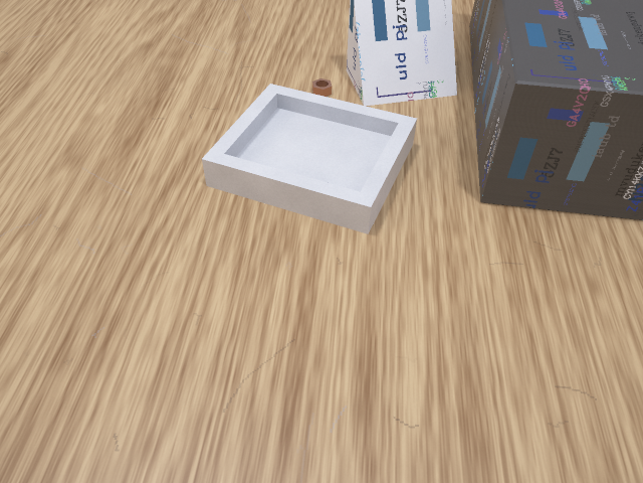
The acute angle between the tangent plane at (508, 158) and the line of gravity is 0°.
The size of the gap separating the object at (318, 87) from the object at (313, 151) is 20mm.
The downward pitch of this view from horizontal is 46°.
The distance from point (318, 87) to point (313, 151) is 57mm.
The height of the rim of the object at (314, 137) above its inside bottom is 8mm.
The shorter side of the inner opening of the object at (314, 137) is 51mm.
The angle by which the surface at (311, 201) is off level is 90°.
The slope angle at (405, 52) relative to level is 56°.
